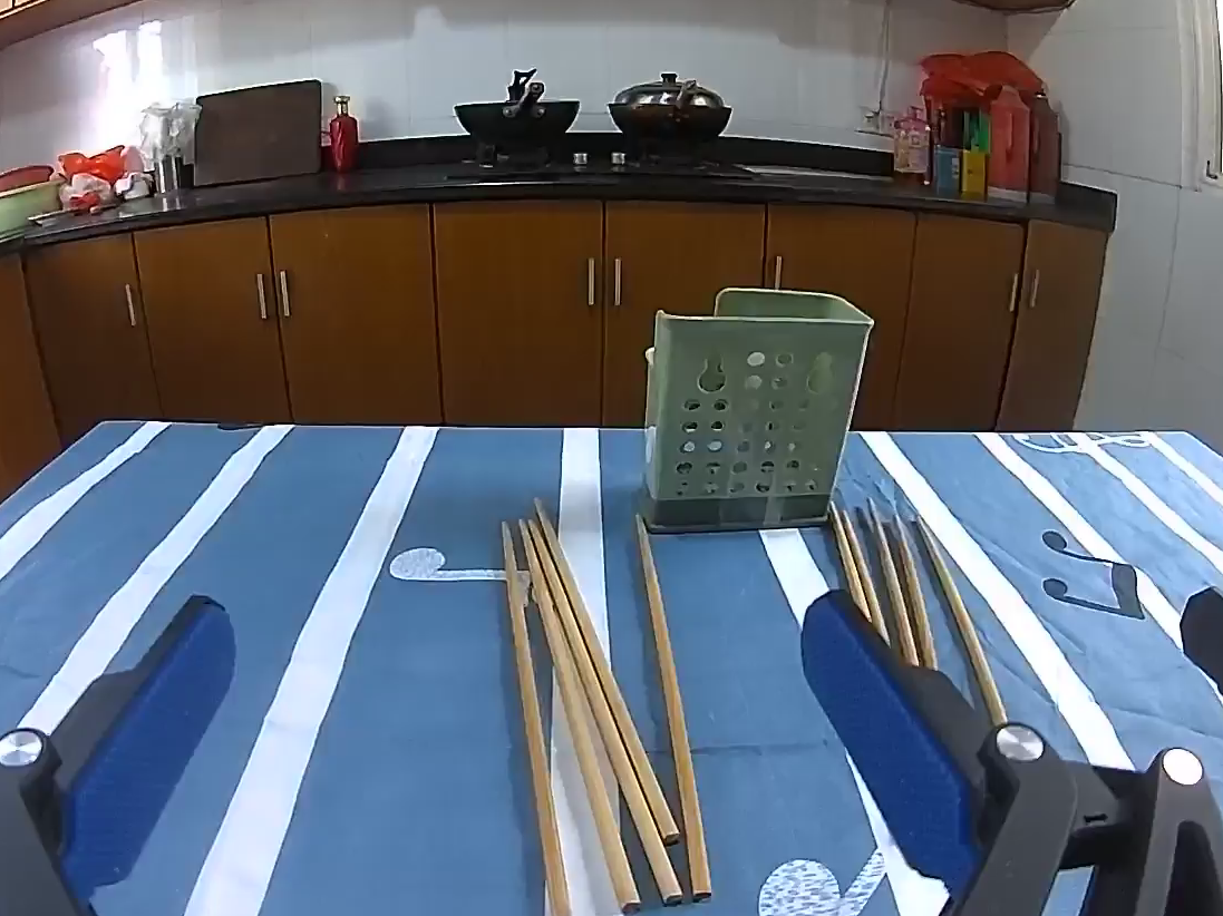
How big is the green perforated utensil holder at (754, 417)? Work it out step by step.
Physical span ≈ 15.8 cm
Opposite edges: (748, 529), (764, 290)
Span in the image = √((764 - 748)² + (529 - 290)²) = 240 px
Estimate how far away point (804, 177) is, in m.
1.65
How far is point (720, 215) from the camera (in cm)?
146.9
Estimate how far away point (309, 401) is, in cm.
163.9
